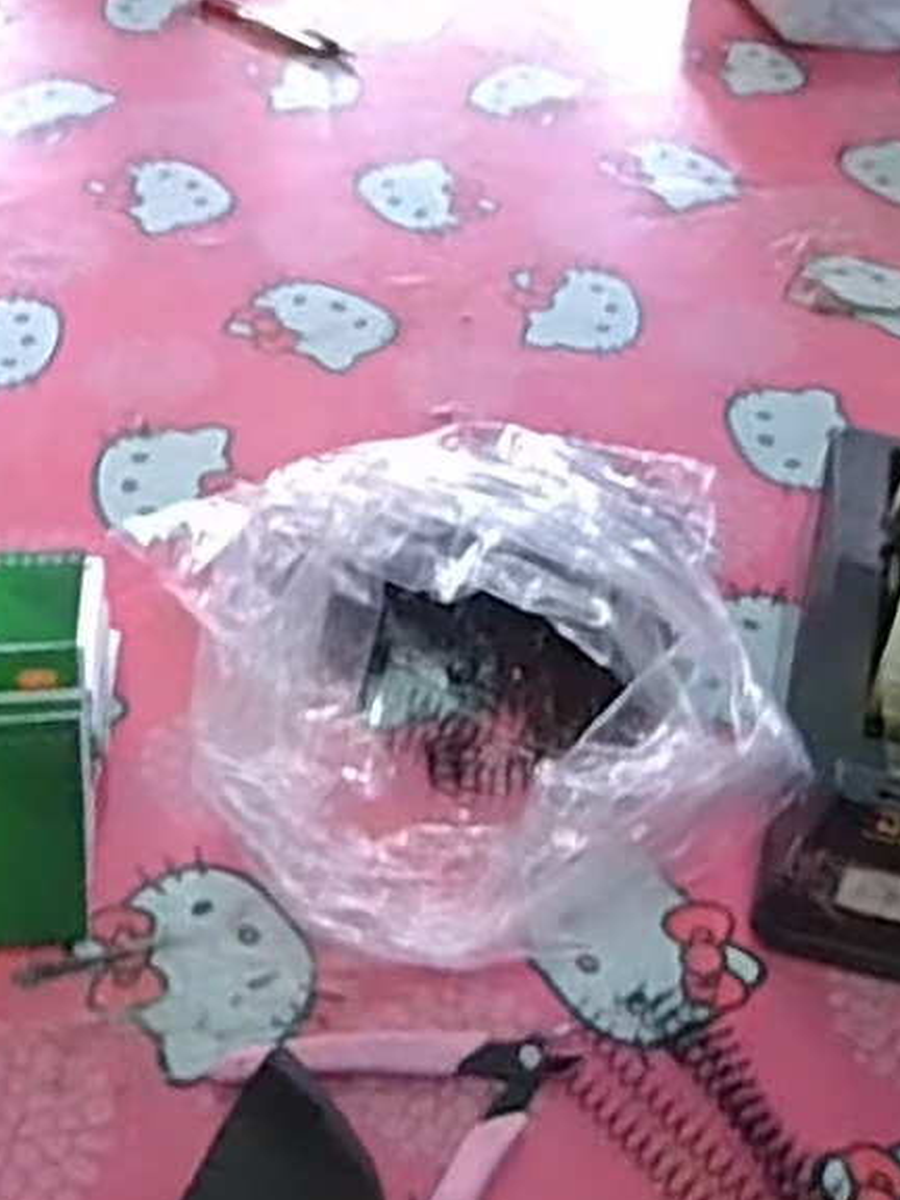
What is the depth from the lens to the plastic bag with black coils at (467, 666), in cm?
53.6
